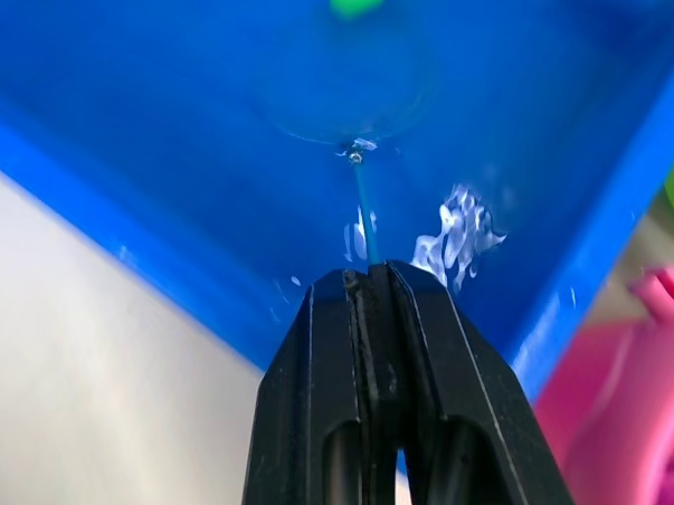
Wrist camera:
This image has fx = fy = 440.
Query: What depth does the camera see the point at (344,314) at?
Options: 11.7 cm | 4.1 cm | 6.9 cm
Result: 6.9 cm
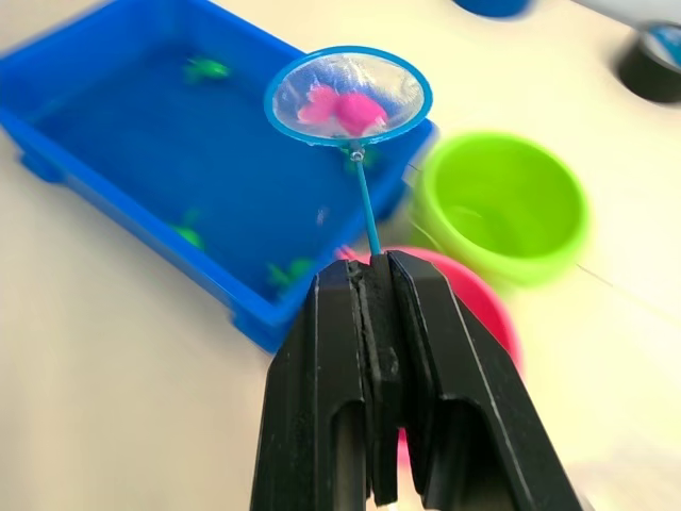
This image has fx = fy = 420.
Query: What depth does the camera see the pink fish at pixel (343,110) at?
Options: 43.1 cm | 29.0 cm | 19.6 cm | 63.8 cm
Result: 19.6 cm
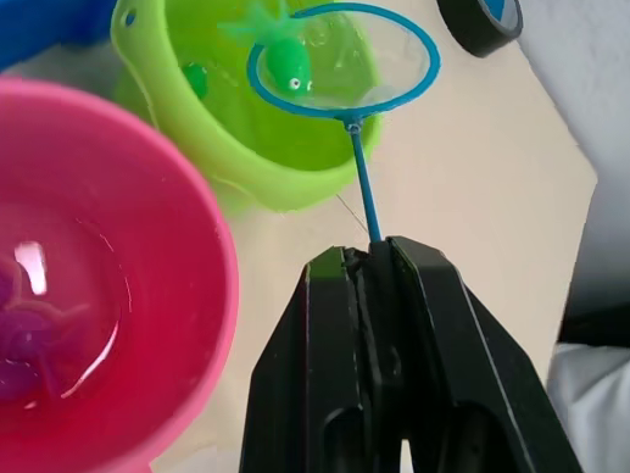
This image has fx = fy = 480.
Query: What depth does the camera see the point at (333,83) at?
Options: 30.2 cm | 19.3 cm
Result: 19.3 cm
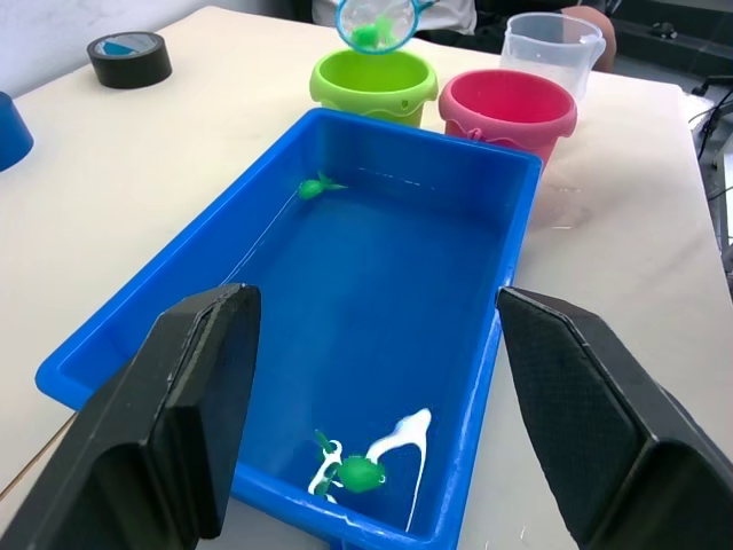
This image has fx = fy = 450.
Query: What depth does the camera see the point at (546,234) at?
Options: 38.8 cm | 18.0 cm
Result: 38.8 cm
